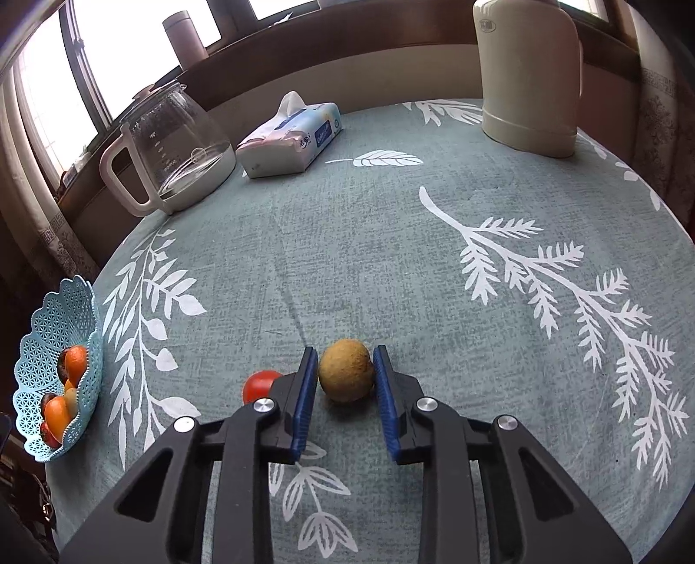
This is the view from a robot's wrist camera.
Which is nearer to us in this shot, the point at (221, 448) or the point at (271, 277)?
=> the point at (221, 448)
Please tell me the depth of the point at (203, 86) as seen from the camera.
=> 0.380 meters
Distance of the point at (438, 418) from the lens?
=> 0.071 meters
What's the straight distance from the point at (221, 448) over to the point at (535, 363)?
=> 0.134 meters
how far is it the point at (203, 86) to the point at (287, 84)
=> 0.189 meters
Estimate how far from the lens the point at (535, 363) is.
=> 0.099 meters
